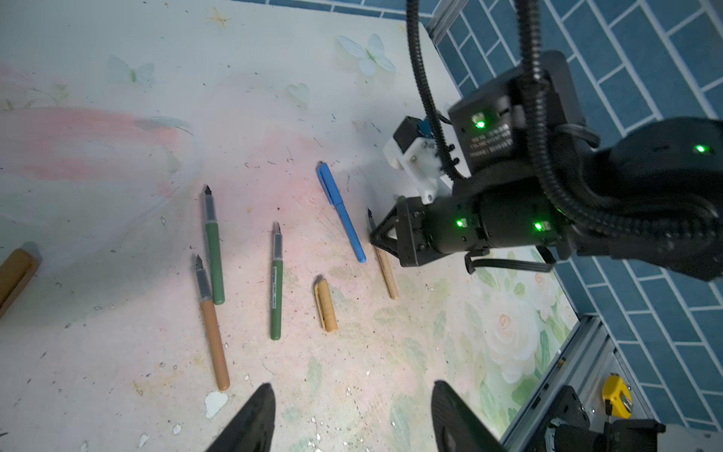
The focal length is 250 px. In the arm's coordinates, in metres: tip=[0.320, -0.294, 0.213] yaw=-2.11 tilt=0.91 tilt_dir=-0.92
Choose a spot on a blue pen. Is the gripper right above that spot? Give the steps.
Blue pen: pixel (325, 174)
Where the gripper would land: (270, 358)
Error right in the picture ≈ 0.045 m
Error up in the picture ≈ 0.211 m
Picture right, in the arm's axes = (cos(yaw), sin(yaw)) = (cos(-2.11), sin(-2.11)) = (-0.513, -0.858)
Picture up, in the arm's axes = (-sin(yaw), cos(yaw)) = (0.858, -0.513)
Move = error right * picture right + error up * picture up = 0.045 * (-0.513, -0.858) + 0.211 * (0.858, -0.513) = (0.158, -0.147) m
Goal = tip + move = (0.320, -0.294) + (0.158, -0.147) = (0.478, -0.441) m
Distance to move = sqrt(0.158^2 + (-0.147)^2) = 0.216 m
Lined up (within 0.02 m)? 0.216 >= 0.02, so no
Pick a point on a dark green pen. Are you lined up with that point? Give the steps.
Dark green pen: pixel (277, 264)
Where the gripper would land: (270, 358)
Error right in the picture ≈ -0.005 m (as if seen from straight overhead; perspective puts the point's pixel right of the landing spot)
Error up in the picture ≈ 0.089 m
Picture right, in the arm's axes = (cos(yaw), sin(yaw)) = (cos(-2.11), sin(-2.11)) = (-0.513, -0.858)
Picture up, in the arm's axes = (-sin(yaw), cos(yaw)) = (0.858, -0.513)
Move = error right * picture right + error up * picture up = -0.005 * (-0.513, -0.858) + 0.089 * (0.858, -0.513) = (0.079, -0.041) m
Goal = tip + move = (0.320, -0.294) + (0.079, -0.041) = (0.399, -0.335) m
Distance to move = sqrt(0.079^2 + (-0.041)^2) = 0.089 m
Lined up (within 0.02 m)? 0.089 >= 0.02, so no
